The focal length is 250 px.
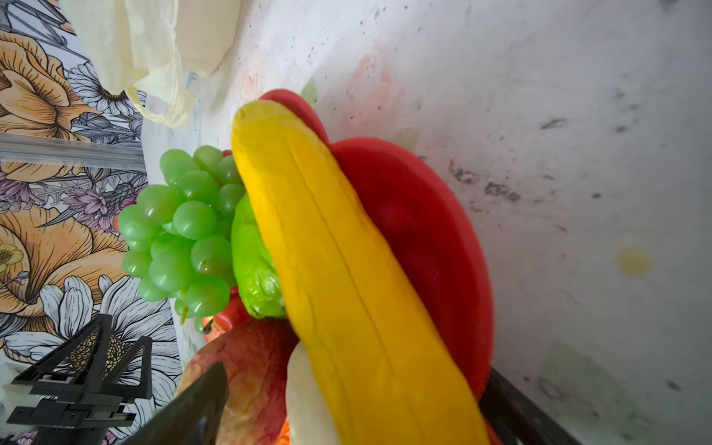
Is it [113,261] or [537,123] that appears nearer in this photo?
[537,123]

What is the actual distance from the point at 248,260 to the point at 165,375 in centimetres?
68.3

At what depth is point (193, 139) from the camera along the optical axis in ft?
1.18

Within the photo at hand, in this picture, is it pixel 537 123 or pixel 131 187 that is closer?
pixel 537 123

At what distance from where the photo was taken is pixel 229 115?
10.49 inches

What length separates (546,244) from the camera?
0.09 metres

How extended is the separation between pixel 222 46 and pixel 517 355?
0.33m

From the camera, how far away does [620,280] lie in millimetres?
80

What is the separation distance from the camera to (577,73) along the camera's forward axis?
8.2 centimetres

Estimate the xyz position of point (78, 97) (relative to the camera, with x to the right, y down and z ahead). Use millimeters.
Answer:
(-556, -268, 513)

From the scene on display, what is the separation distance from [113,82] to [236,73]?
3.85 inches

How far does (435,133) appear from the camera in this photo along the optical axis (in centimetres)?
11.7

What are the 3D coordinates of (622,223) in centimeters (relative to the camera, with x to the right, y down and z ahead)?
(8.6, -0.4, 7.9)

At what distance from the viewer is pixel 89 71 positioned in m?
0.48

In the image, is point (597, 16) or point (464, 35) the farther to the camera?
point (464, 35)

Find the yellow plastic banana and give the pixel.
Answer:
(338, 250)

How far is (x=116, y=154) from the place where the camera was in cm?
65.2

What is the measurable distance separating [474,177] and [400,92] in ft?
0.19
